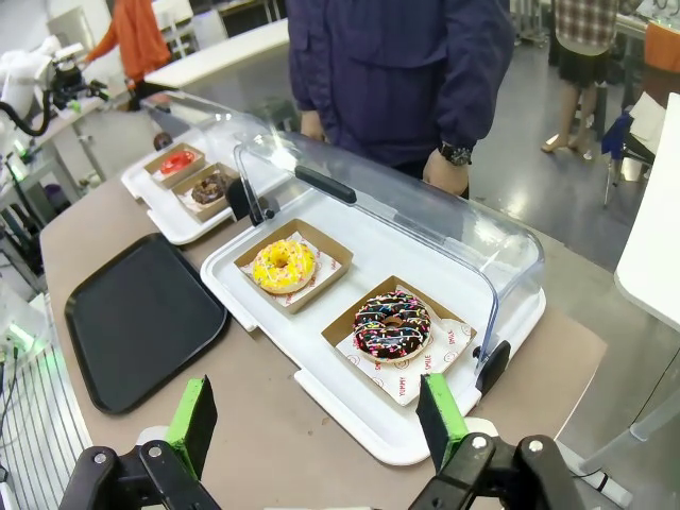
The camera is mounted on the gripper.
How far is the black tray at (142,316) to the chocolate donut at (393,324)? No need to be exact. Reply in plain English. Answer: The distance is about 16 inches.
The black tray — depth? No need to be exact. Reply in plain English. Answer: Roughly 23 inches from the viewpoint.
Let's figure out how wide the yellow donut at (284,266) is. No need to be exact. Reply in plain English. Answer: Something like 4 inches.
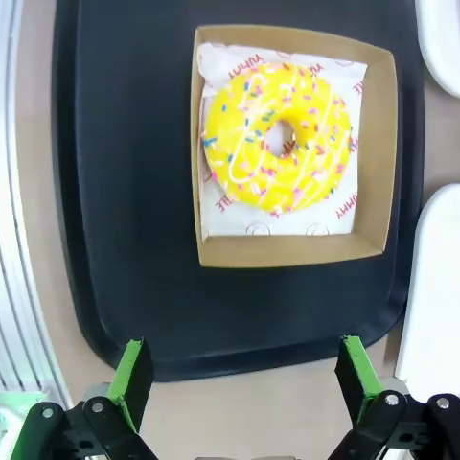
How far is the yellow donut at (273,93) to the black tray at (210,321)? No need to be exact. Reply in plain English. Answer: The distance is about 7 inches.
The black tray — depth? No need to be exact. Reply in plain English. Answer: Roughly 10 inches from the viewpoint.
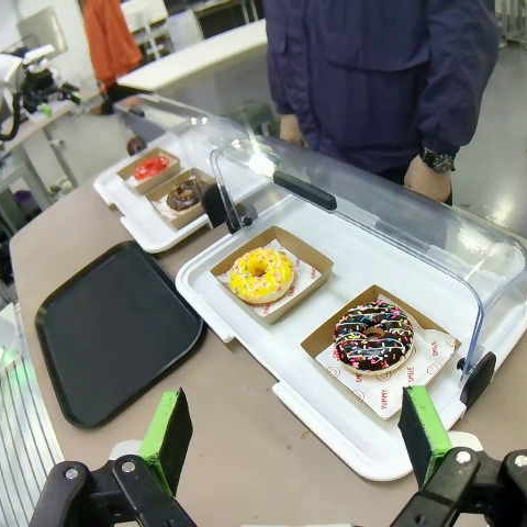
How far is the yellow donut at (261,275) to the black tray at (115,326)? No need to be exact. Reply in plain English. Answer: The distance is about 10 inches.
The black tray — depth? No need to be exact. Reply in plain English. Answer: Roughly 23 inches from the viewpoint.
